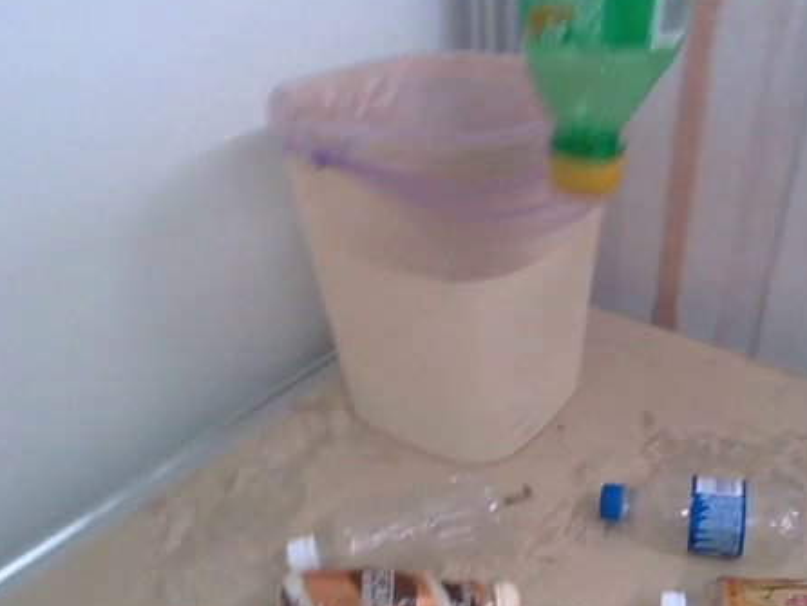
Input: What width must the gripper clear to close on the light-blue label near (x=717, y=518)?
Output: Maybe 42 millimetres.
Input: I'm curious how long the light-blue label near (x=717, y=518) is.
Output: Probably 59 millimetres.
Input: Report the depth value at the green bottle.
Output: Looks like 240 millimetres.
